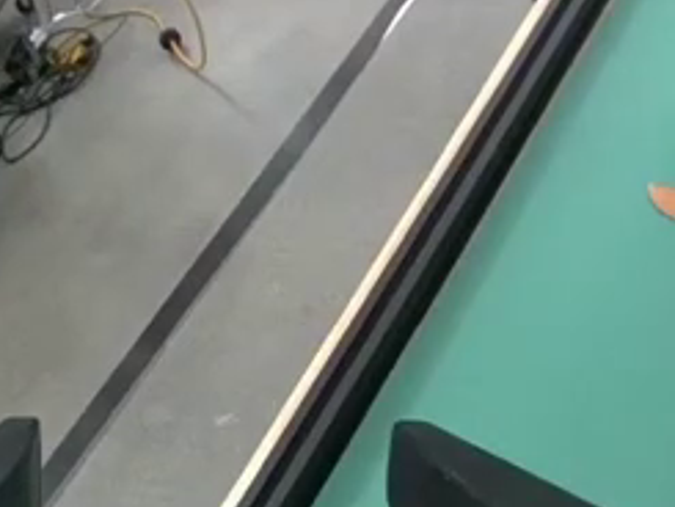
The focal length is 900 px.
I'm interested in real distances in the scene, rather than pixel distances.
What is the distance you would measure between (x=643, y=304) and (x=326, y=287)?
1.340 meters

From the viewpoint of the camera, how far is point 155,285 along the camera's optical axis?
190.9 centimetres

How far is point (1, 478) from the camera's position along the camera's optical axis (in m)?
0.080

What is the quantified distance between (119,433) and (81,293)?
18.00 inches

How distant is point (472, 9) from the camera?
6.940 feet

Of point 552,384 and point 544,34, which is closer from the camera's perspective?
point 552,384

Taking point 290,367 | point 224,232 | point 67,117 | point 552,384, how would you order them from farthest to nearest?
point 67,117 > point 224,232 > point 290,367 > point 552,384

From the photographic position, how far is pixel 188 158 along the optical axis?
7.144ft

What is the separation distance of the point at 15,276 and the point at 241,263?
674 millimetres

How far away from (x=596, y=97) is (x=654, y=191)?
75 millimetres

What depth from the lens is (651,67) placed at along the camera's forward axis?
0.477 metres

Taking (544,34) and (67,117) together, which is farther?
(67,117)

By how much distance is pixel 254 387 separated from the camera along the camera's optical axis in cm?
161.1

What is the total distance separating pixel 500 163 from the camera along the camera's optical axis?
0.467 meters

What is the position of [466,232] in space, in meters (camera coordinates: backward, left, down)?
(-0.447, -0.058, -0.009)

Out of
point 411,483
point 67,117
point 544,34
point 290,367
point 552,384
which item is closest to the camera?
point 411,483

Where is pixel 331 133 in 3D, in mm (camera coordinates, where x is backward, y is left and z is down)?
(-2026, 22, -262)

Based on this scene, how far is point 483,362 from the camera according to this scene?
388 mm

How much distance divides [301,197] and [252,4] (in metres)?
0.875

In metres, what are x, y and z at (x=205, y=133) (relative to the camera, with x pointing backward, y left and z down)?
(-2.214, 0.332, -0.296)

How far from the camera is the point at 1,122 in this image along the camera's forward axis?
269.7 centimetres

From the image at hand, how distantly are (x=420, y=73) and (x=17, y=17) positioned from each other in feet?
5.543

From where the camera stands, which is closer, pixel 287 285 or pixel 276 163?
pixel 287 285
